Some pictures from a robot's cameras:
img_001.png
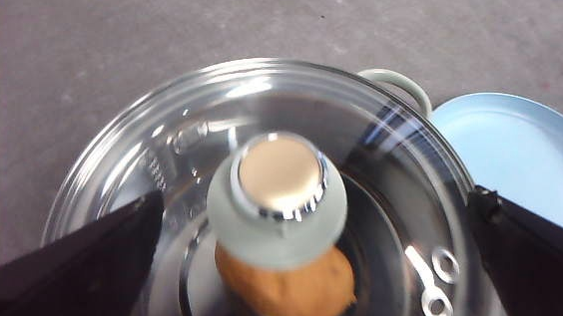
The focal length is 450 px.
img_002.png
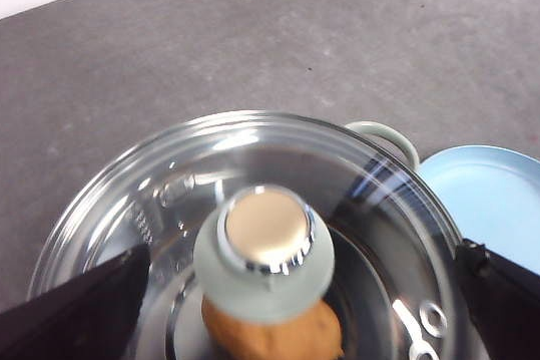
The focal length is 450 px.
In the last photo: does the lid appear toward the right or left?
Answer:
right
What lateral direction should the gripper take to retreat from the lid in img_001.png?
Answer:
left
